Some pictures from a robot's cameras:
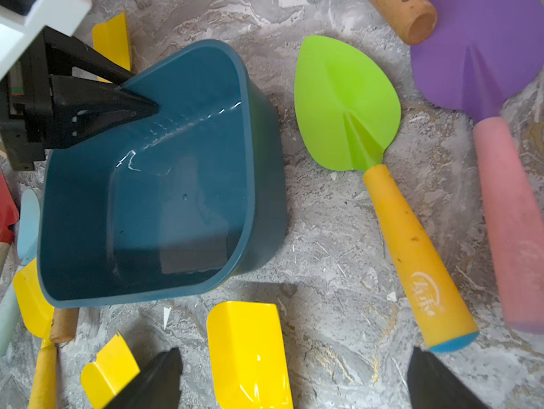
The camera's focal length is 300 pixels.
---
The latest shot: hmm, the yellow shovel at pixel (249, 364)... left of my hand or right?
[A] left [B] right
A
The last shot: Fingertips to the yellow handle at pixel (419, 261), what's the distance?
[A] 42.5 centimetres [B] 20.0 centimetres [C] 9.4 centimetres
C
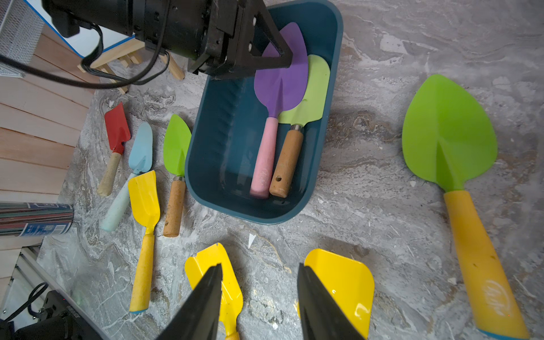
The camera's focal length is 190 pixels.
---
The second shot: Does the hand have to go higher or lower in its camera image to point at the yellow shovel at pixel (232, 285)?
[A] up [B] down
B
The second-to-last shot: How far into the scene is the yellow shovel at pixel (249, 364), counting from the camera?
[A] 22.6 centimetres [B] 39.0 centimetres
A
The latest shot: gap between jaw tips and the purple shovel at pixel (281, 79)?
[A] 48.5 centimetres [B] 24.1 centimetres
B
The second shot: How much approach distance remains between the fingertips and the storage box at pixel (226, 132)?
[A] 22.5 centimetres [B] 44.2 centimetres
A
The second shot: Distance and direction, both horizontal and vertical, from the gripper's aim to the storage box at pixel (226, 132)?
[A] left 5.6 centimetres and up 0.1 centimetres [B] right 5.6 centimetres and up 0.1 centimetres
A
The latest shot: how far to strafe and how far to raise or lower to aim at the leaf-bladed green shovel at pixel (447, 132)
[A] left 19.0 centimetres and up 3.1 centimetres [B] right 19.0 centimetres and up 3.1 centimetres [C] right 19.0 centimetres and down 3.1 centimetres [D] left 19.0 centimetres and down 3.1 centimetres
B
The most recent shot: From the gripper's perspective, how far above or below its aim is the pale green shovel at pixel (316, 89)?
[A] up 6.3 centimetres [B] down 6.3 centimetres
A
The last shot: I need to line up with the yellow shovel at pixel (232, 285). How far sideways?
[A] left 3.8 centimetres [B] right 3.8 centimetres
A
